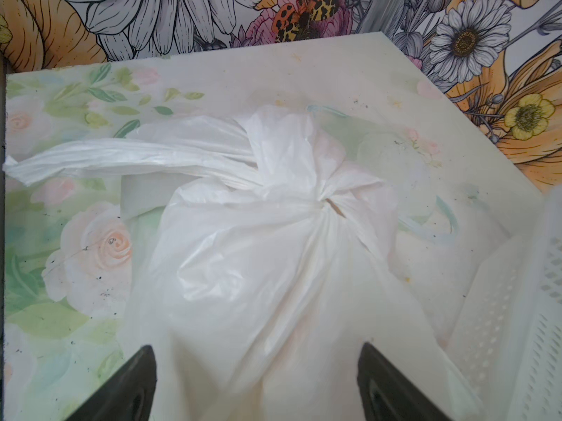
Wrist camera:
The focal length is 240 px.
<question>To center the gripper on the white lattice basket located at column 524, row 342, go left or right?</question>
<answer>right</answer>
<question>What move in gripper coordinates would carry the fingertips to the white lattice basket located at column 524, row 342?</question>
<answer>17.4 centimeters right, 4.5 centimeters down, 3.9 centimeters forward</answer>
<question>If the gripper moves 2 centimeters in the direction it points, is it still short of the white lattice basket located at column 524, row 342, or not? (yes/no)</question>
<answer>yes</answer>
